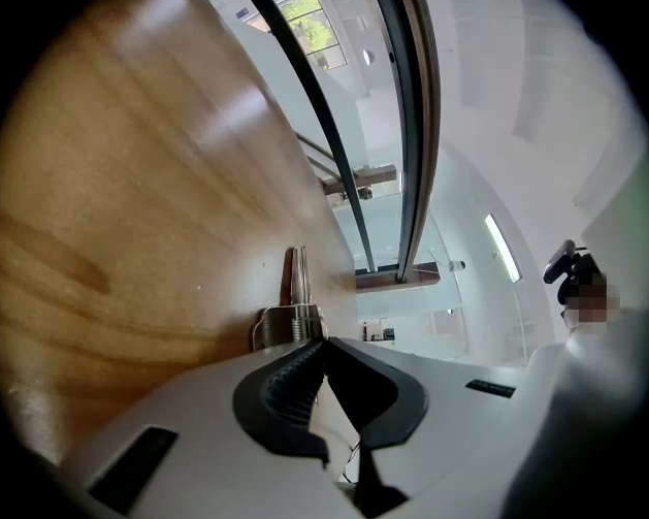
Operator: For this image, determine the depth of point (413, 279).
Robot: 119.1 centimetres
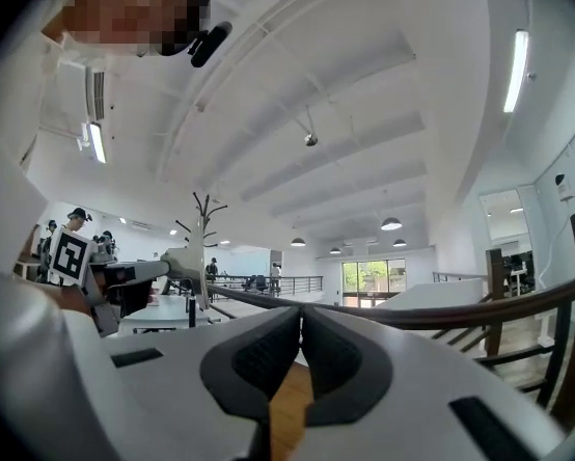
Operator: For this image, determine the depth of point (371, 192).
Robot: 424.6 centimetres
